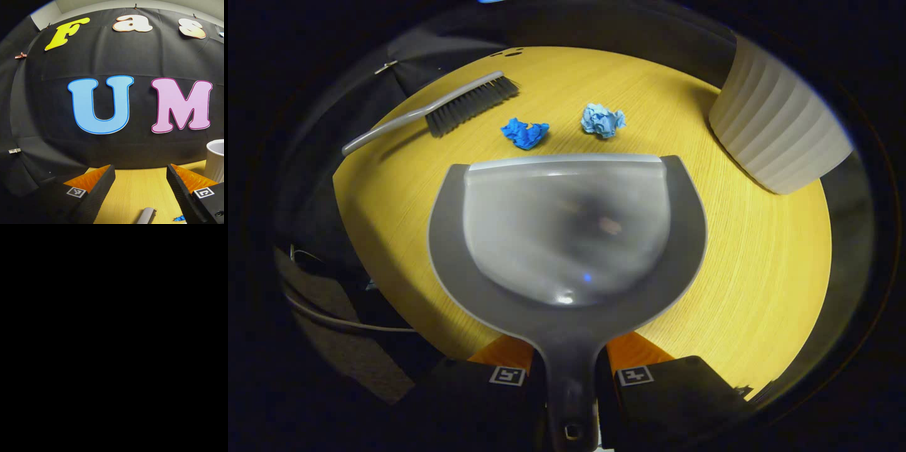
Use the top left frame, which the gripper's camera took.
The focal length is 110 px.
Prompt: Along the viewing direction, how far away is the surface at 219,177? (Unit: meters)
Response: Estimated at 0.211 meters.

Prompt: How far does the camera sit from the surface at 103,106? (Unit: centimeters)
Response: Its depth is about 53.1 centimeters.

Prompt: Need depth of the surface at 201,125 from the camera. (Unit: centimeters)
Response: About 45.2 centimeters from the camera.

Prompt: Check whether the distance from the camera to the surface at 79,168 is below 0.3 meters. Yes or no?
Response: no

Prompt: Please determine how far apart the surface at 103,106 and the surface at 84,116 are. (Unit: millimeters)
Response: About 112 millimeters, straight-line.

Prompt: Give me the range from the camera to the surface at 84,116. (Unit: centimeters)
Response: Close to 54.7 centimeters.

